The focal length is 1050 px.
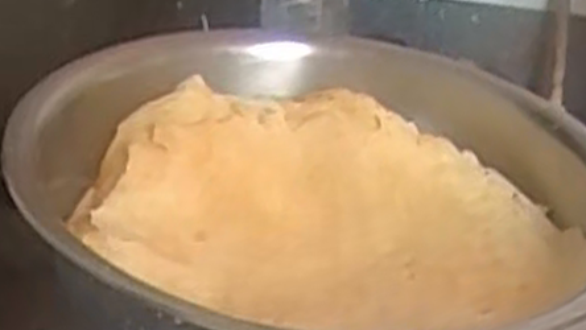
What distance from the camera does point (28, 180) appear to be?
1.134 metres

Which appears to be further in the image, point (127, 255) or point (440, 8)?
point (440, 8)

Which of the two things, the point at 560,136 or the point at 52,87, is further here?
the point at 560,136

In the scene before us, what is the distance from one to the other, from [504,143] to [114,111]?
1.584 ft

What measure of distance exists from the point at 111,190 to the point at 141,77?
0.182m

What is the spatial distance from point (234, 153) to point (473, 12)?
114.2 centimetres

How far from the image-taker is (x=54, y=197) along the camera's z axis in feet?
4.146

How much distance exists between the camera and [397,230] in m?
1.225

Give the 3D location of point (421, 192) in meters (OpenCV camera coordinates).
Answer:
(0.157, 0.033, 1.272)

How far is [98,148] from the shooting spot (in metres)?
1.256

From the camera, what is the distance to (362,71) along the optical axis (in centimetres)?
135.8

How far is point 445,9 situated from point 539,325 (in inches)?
54.11

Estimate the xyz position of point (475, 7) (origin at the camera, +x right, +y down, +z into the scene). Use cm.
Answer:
(38.9, -33.5, 222.3)

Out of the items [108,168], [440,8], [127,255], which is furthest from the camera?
[440,8]

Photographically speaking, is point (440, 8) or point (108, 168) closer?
point (108, 168)

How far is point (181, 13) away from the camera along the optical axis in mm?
1911

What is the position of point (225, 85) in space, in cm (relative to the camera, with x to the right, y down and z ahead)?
(-8.6, -10.2, 134.0)

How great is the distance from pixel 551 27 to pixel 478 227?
1.171m

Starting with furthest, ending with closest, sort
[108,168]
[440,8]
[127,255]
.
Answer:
[440,8] > [108,168] > [127,255]

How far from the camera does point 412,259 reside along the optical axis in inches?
46.57

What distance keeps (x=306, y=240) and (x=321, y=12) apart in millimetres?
682

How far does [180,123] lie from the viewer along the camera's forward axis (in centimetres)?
121.3

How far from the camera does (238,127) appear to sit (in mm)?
1259
